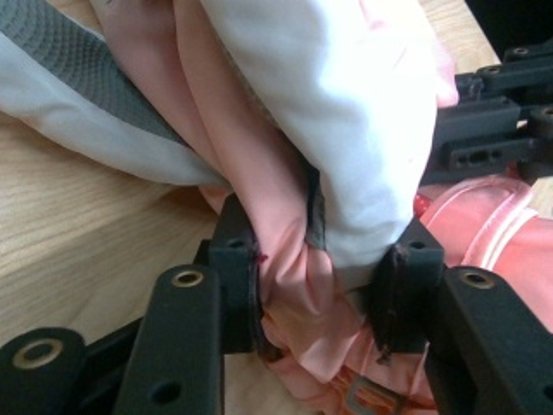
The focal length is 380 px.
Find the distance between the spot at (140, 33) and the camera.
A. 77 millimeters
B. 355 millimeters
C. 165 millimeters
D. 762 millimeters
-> A
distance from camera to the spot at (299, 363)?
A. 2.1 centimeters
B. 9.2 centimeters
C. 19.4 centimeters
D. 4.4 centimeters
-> B
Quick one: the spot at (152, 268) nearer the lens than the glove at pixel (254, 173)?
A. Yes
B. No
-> B
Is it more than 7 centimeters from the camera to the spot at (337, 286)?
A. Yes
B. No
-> A
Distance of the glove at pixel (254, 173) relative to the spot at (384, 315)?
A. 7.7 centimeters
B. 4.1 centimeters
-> B
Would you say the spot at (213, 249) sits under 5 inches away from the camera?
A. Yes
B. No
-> A
